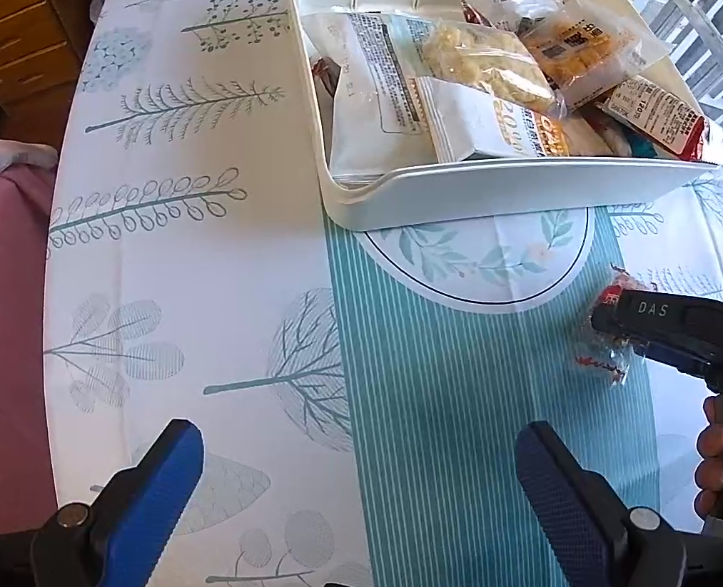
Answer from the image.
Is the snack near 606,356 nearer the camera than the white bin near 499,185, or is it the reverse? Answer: The white bin.
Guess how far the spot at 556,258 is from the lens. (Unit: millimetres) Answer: Roughly 292 mm.
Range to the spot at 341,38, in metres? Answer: It's about 0.229 m away.
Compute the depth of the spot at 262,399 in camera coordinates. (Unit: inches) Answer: About 9.4 in.
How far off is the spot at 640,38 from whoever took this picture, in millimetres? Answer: The spot at 640,38 sits about 239 mm away.
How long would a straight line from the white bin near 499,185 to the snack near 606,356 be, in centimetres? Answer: Somewhere around 14.3 cm.
